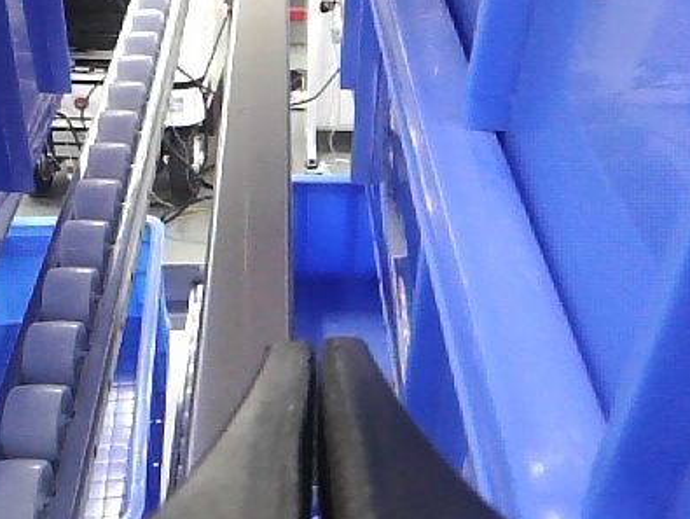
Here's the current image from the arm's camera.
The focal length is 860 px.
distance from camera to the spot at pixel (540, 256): 16.3 centimeters
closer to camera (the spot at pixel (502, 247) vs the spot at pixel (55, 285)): the spot at pixel (502, 247)
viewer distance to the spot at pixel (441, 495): 8.0 centimeters
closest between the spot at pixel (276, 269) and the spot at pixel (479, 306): the spot at pixel (479, 306)
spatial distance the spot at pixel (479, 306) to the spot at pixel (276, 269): 25.4 centimeters
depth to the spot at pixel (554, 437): 12.5 centimeters
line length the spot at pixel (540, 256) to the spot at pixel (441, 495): 9.0 centimeters
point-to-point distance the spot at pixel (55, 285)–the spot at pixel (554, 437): 30.8 centimeters
